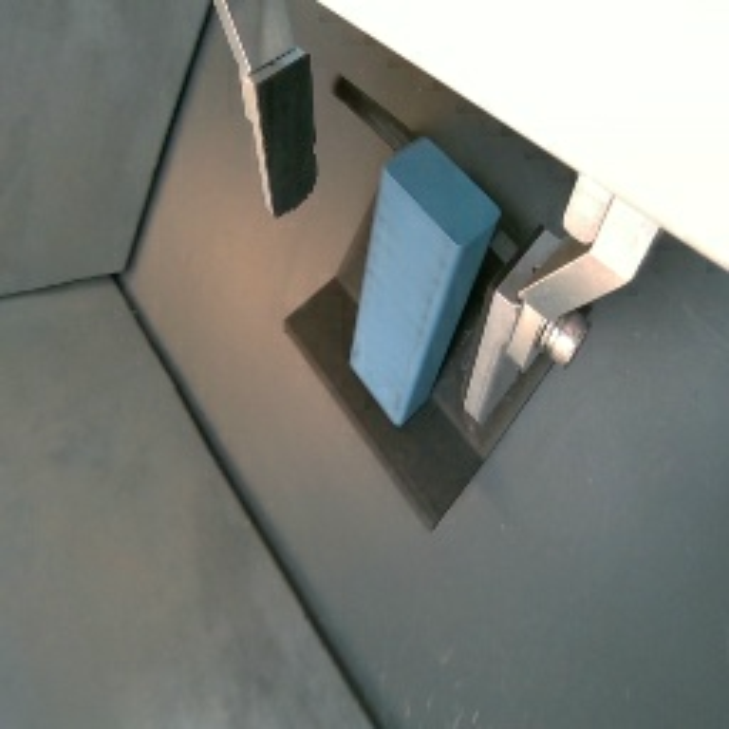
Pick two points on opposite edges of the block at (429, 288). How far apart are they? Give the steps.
Real size: about 4.3 cm
Edge pixels: (367, 264), (463, 302)
Size in the image = sqrt((463 - 367)^2 + (302 - 264)^2) = 103 px
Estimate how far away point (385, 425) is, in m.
0.24
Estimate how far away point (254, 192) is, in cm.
31.0
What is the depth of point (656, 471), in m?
0.20
